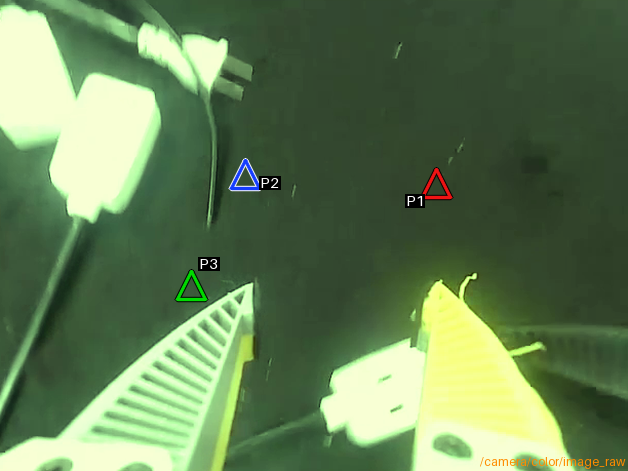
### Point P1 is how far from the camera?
About 23.1 cm

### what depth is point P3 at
About 19.6 cm

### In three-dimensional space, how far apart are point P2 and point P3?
About 5.6 cm

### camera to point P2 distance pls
About 21.4 cm

